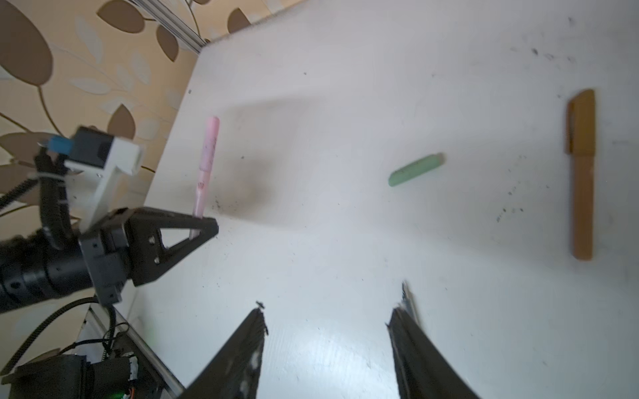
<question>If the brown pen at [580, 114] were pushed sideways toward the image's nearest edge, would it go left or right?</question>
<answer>Right.</answer>
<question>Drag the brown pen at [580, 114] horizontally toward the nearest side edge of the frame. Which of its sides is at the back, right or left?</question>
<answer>Left.</answer>
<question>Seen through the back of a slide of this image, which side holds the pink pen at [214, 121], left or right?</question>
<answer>Right.</answer>
